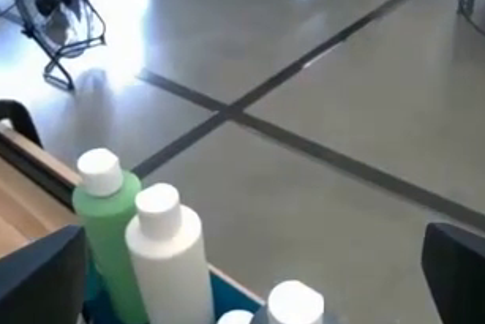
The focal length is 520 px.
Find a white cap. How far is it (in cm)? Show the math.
Location: (294, 304)
Endpoints: (269, 316), (321, 316)
Size in the image = 321 - 269 = 52 px
Actual size: about 2.4 cm
Distance from the camera = focal length * actual size / size in the image = 520 * 2.4 / 52 = 24.0 cm
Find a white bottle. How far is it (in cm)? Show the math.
Location: (165, 228)
Endpoints: (138, 283), (208, 270)
Size in the image = sqrt((208 - 138)^2 + (283 - 270)^2) = 71 px
Actual size: about 4.7 cm
Distance from the camera = focal length * actual size / size in the image = 520 * 4.7 / 71 = 34.4 cm
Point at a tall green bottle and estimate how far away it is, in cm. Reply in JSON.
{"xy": [105, 193], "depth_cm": 34.9}
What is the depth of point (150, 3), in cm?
313.6
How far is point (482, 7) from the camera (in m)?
2.698
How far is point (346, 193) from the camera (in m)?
1.724
